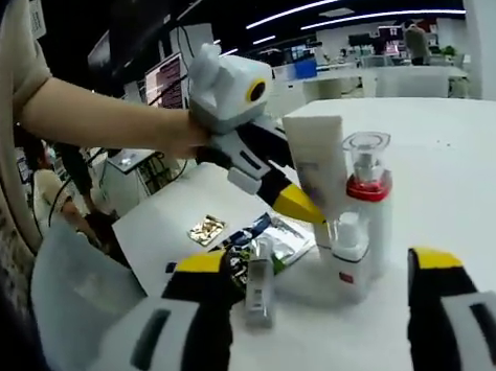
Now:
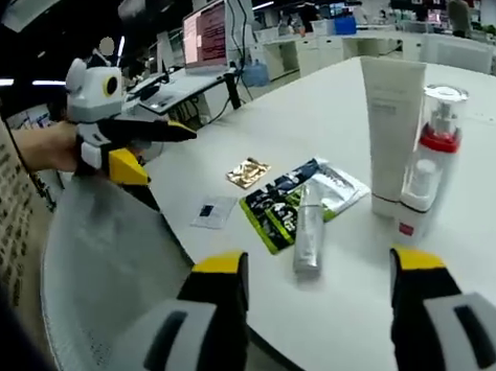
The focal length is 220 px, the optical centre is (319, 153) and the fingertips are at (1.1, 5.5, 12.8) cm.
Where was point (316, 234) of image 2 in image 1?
[265, 287]
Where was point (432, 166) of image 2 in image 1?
[355, 218]
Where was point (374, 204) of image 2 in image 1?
[321, 253]
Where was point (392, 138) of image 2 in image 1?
[320, 193]
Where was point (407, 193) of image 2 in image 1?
[337, 246]
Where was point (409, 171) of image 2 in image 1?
[333, 227]
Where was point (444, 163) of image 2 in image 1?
[372, 211]
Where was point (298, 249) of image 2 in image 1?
[248, 301]
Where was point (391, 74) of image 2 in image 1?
[311, 133]
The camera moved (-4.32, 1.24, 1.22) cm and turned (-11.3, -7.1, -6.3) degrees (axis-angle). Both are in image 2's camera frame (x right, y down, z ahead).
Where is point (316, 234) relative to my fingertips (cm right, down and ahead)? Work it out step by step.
In image 1: (265, 287)
Lens distortion: too large to triangulate
Depth ≈ 22.0 cm
Right of the camera ≈ -0.3 cm
Down from the camera ≈ 8.5 cm
Offset = (right, down, depth) − fingertips = (-0.3, 8.5, 22.0) − (1.1, 5.5, 12.8) = (-1.4, 3.0, 9.2) cm
Would closing now pinch that exact spot? no
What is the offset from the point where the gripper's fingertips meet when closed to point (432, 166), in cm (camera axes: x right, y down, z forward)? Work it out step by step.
In image 1: (355, 218)
Lens distortion: too large to triangulate
Depth ≈ 15.3 cm
Right of the camera ≈ 8.7 cm
Down from the camera ≈ 1.0 cm
Offset = (right, down, depth) − fingertips = (8.7, 1.0, 15.3) − (1.1, 5.5, 12.8) = (7.6, -4.5, 2.5) cm
Would closing now pinch that exact spot? no
